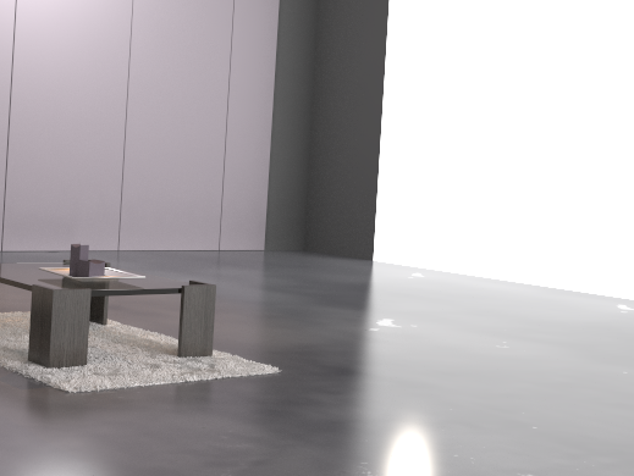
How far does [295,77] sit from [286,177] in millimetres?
888

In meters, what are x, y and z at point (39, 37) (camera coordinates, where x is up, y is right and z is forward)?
(1.47, -2.03, 7.75)

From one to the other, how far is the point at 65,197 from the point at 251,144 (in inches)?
72.7

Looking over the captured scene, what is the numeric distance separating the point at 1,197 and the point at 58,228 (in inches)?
20.7

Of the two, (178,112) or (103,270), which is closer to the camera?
(103,270)

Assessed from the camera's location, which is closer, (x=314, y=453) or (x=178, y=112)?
(x=314, y=453)

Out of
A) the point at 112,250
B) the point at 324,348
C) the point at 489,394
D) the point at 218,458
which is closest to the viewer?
the point at 218,458

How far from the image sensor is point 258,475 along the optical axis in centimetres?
264

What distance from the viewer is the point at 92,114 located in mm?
8119

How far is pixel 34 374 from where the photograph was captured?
3.55 meters

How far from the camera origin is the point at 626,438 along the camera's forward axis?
3.34m

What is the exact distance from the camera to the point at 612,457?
311 cm

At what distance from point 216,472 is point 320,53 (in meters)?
7.31

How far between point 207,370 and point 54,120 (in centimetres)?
455

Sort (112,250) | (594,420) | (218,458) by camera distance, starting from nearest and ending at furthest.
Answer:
(218,458)
(594,420)
(112,250)

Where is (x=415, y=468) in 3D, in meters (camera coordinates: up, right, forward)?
(-0.58, 0.25, 2.83)

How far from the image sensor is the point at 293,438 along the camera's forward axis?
3019 mm

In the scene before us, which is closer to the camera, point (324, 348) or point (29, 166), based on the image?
point (324, 348)

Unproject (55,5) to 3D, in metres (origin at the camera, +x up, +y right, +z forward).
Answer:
(1.72, -1.93, 7.82)

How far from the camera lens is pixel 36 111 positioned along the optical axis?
7.79 metres

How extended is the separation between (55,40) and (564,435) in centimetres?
563

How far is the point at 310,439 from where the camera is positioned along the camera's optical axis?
302cm

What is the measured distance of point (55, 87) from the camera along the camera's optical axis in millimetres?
7882
